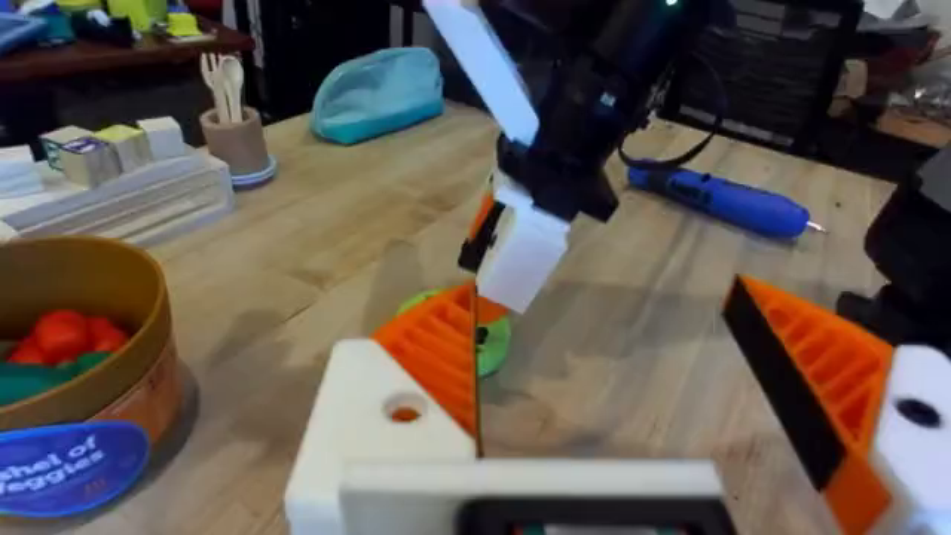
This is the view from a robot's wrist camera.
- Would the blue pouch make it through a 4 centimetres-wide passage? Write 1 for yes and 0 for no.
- 0
